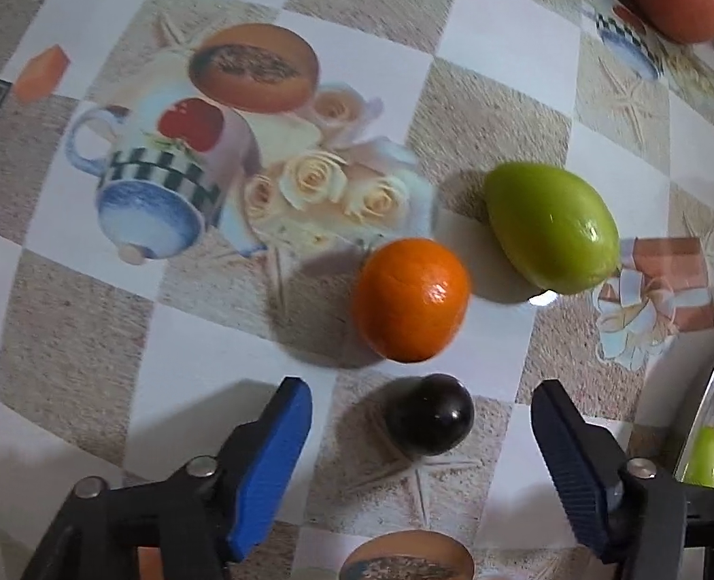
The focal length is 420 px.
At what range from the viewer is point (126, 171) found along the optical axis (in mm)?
132

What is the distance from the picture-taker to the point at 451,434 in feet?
0.382

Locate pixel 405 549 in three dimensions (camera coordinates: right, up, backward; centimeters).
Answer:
(1.5, -9.8, -13.5)

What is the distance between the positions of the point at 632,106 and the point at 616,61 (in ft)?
0.090

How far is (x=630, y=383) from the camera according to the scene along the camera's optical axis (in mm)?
152

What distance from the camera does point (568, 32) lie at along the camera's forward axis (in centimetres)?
15.8

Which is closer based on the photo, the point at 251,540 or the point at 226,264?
the point at 251,540

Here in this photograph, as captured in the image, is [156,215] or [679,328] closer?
[156,215]

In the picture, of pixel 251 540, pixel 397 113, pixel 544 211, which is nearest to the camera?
pixel 251 540

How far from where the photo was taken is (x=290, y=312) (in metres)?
0.137

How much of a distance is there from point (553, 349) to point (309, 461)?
0.329 feet

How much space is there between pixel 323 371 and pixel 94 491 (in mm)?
84

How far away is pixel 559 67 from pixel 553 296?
10.7 cm

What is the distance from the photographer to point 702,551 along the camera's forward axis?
153mm

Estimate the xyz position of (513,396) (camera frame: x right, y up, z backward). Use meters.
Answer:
(0.057, -0.041, -0.145)

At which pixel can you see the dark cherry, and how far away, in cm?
(431,415), 11.6 cm

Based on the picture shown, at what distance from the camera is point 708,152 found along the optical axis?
0.555ft

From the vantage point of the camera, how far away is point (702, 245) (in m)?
0.163
